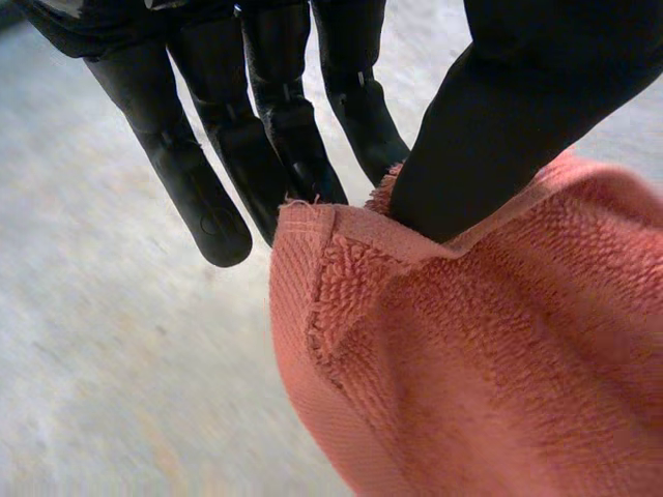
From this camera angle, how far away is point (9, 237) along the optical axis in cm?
64.1

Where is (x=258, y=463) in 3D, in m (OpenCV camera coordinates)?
(-0.087, 0.248, 0.473)

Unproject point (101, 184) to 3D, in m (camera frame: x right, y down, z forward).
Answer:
(-0.396, -0.115, 0.691)

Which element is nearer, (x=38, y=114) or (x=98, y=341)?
(x=98, y=341)

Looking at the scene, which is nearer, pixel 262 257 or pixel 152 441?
pixel 152 441

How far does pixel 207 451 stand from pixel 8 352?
1.042ft

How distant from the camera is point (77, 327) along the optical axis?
22.29 inches

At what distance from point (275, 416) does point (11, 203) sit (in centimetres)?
57.2

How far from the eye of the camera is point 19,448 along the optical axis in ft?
1.616

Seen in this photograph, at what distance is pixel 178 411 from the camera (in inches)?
20.02

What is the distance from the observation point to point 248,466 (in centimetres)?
47.3

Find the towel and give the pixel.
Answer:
(487, 373)

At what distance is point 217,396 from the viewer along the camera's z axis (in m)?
0.514

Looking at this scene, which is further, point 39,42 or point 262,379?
point 39,42

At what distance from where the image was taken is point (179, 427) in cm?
50.0

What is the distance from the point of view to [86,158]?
2.361 feet

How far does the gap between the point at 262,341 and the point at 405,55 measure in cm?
63.4

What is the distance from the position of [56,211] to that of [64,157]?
0.393 ft
